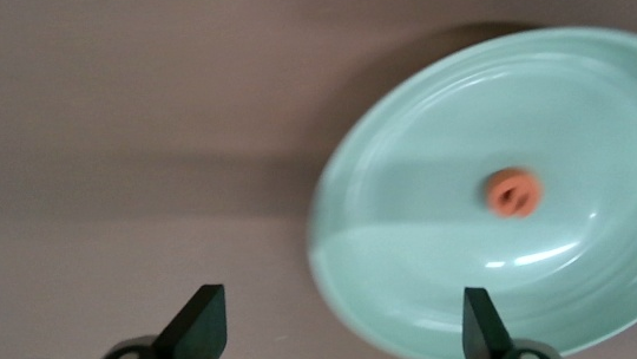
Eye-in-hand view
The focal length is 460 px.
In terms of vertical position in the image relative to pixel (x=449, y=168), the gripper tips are further down.
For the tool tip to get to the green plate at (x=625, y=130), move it 128 millimetres to the right, 56 millimetres up and 56 millimetres forward.
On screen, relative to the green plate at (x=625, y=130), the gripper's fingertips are lower.
